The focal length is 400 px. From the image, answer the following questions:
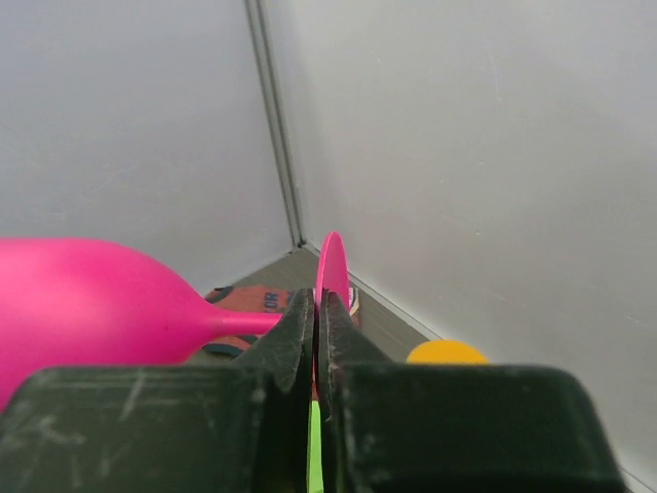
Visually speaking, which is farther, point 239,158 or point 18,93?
point 239,158

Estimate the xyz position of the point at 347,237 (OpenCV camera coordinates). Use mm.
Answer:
(51, -28, 836)

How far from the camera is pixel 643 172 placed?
0.356 m

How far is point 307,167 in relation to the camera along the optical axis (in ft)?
2.782

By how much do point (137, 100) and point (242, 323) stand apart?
0.659 meters

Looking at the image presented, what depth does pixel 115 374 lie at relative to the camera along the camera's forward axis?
0.034 metres

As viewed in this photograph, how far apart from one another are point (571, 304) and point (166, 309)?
47.5 cm

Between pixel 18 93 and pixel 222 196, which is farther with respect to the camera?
pixel 222 196

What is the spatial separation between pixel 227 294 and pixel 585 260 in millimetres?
589

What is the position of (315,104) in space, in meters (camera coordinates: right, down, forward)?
(-0.013, -0.264, 0.725)

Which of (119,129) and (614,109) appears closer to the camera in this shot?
(614,109)

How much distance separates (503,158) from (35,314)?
1.531 feet

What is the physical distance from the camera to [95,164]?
692mm

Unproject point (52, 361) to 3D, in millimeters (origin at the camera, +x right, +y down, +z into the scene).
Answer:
(-100, 41, 148)

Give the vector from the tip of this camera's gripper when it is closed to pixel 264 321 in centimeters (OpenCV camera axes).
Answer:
(-2.2, 1.1, 1.4)

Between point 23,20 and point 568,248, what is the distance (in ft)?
2.542

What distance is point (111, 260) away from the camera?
172 millimetres

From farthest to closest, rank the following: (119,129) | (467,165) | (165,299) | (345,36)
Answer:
(119,129) → (345,36) → (467,165) → (165,299)

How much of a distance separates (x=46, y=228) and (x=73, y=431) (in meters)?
0.804

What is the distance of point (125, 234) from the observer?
30.43 inches

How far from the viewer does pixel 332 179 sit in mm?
789

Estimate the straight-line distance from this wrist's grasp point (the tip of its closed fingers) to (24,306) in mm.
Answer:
111

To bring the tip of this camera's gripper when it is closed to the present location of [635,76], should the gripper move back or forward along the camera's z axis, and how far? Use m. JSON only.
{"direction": "forward", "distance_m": 0.183}

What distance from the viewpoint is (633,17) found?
318 mm

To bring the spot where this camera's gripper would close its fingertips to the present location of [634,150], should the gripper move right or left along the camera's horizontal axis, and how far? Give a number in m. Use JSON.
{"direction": "right", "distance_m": 0.280}

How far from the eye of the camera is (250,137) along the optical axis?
0.837 metres

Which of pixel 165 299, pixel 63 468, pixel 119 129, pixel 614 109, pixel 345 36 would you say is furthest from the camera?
pixel 119 129
